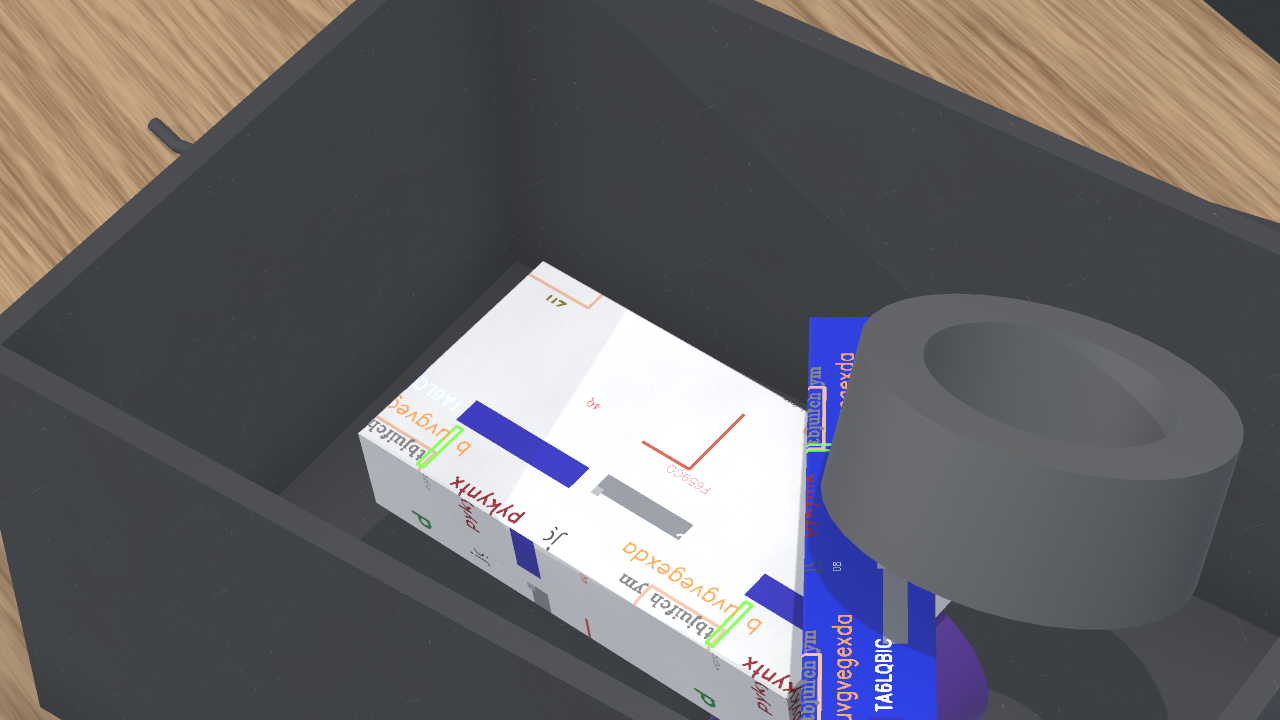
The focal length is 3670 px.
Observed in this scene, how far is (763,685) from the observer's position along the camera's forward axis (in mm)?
1068

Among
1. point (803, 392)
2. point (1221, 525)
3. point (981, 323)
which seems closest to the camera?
point (981, 323)

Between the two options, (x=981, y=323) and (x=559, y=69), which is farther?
(x=559, y=69)

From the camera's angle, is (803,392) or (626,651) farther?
(803,392)

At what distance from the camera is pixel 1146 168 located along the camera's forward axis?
1.37 meters

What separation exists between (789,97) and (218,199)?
188 mm

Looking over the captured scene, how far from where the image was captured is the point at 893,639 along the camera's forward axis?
1.05 metres

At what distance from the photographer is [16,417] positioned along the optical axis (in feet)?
3.56

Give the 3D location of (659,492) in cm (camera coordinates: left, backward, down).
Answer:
(-0.6, -111.8, 4.0)

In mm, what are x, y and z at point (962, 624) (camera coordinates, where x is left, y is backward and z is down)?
(-107, -1215, 88)

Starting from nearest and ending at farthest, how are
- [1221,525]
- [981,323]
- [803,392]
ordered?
[981,323] < [1221,525] < [803,392]

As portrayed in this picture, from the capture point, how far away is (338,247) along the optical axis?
1224 mm

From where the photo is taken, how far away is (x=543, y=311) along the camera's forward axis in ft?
3.84

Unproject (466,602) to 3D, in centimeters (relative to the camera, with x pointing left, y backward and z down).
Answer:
(4.8, -100.9, 6.7)

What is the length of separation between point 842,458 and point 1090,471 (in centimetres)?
7.9

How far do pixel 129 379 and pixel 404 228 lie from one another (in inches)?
5.63

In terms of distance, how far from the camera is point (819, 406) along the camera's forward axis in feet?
3.69

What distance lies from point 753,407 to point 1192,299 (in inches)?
5.49

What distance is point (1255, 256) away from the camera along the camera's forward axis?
1.10 metres

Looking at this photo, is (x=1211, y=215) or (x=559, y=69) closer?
(x=1211, y=215)

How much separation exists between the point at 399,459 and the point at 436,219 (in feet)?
0.51

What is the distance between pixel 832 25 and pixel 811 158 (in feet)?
0.78

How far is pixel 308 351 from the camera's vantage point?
48.66 inches
